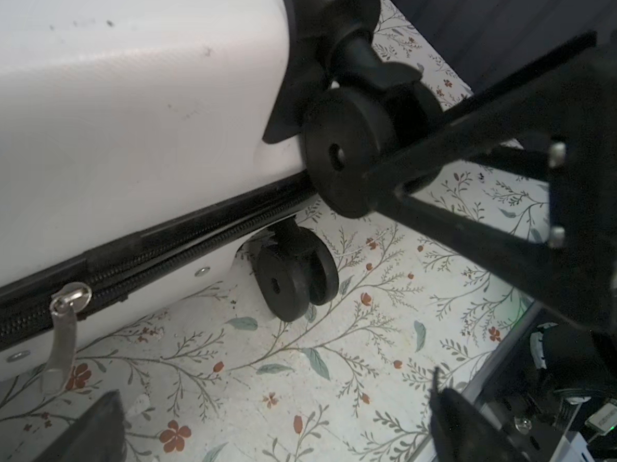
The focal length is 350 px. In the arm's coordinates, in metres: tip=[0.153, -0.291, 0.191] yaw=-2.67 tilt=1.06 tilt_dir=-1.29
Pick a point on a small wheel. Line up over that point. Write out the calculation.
Small wheel: at (279, 269)
Spot straight below the gripper: (190, 433)
Gap right in the image: about 0.047 m
Gap up in the image: about 0.097 m
Image right, in the arm's axes = (cos(yaw), sin(yaw)) = (cos(-2.67), sin(-2.67)) = (-0.891, -0.454)
Image up, in the arm's axes = (-sin(yaw), cos(yaw)) = (0.454, -0.891)
Move = gap right * image right + gap up * image up = 0.047 * (-0.891, -0.454) + 0.097 * (0.454, -0.891) = (0.002, -0.108) m
Goal = tip + move = (0.153, -0.291) + (0.002, -0.108) = (0.155, -0.399) m
Length of the move = sqrt(0.002^2 + (-0.108)^2) = 0.108 m
Lined up to begin with (within 0.02 m)? 0.108 >= 0.02, so no
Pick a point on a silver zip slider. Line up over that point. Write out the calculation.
Silver zip slider: at (71, 299)
Spot straight below the gripper: (190, 433)
Gap right in the image: about -0.068 m
Gap up in the image: about 0.039 m
Image right, in the arm's axes = (cos(yaw), sin(yaw)) = (cos(-2.67), sin(-2.67)) = (-0.891, -0.454)
Image up, in the arm's axes = (-sin(yaw), cos(yaw)) = (0.454, -0.891)
Move = gap right * image right + gap up * image up = -0.068 * (-0.891, -0.454) + 0.039 * (0.454, -0.891) = (0.078, -0.004) m
Goal = tip + move = (0.153, -0.291) + (0.078, -0.004) = (0.231, -0.295) m
Length of the move = sqrt(0.078^2 + (-0.004)^2) = 0.078 m
Lined up to begin with (within 0.02 m)? 0.078 >= 0.02, so no
